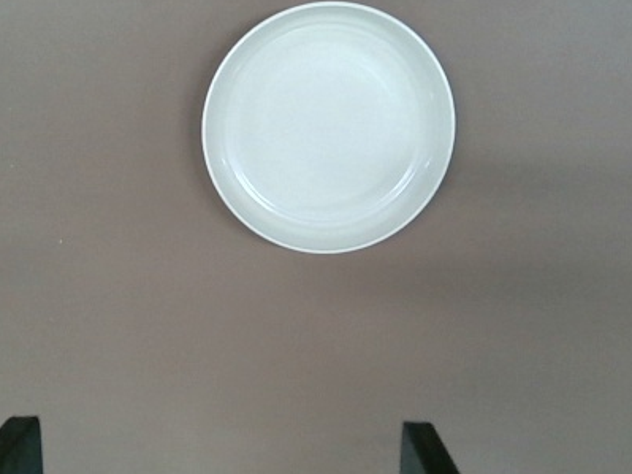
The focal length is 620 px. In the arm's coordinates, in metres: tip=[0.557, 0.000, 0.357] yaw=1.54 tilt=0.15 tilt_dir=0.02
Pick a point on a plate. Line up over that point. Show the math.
Plate: pixel (331, 122)
Going straight down, the gripper lands at: (245, 171)
Offset right in the picture ≈ 0.071 m
Offset up in the picture ≈ 0.038 m
Picture right, in the arm's axes = (cos(yaw), sin(yaw)) = (cos(1.54), sin(1.54)) = (0.031, 1.000)
Picture up, in the arm's axes = (-sin(yaw), cos(yaw)) = (-1.000, 0.031)
Move = offset right × picture right + offset up × picture up = 0.071 × (0.031, 1.000) + 0.038 × (-1.000, 0.031) = (-0.036, 0.072) m
Target = tip + move = (0.557, 0.000) + (-0.036, 0.072) = (0.521, 0.072) m
Length of the move = √((-0.036)² + 0.072²) = 0.080 m
Lined up to begin with (within 0.02 m)? 0.080 ≥ 0.02, so no
